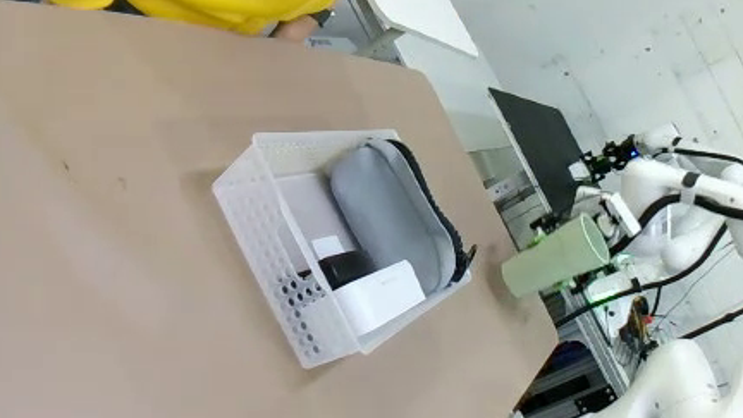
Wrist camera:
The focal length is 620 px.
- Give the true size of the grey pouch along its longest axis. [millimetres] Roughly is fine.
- approximately 184 millimetres
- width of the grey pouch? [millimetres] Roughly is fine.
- approximately 97 millimetres
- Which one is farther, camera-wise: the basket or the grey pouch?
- the grey pouch
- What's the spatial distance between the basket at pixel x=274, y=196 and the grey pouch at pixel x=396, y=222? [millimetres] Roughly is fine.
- approximately 207 millimetres
